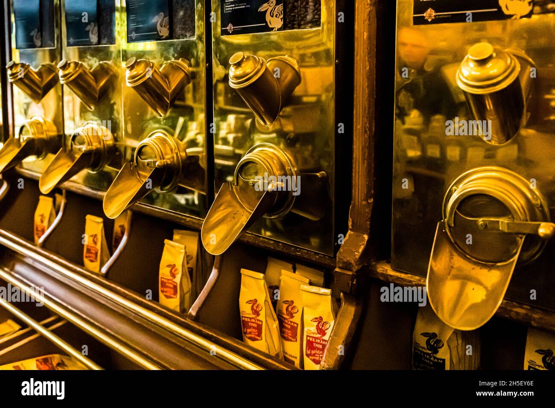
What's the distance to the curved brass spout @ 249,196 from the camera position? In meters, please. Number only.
1.73

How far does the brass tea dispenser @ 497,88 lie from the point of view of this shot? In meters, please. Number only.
1.24

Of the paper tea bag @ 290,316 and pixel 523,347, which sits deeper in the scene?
paper tea bag @ 290,316

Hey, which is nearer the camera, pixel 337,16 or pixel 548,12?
pixel 548,12

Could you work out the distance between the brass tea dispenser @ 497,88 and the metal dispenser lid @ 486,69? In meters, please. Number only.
0.03

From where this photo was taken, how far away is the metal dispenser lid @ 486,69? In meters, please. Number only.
1.25

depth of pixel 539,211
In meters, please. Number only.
1.34

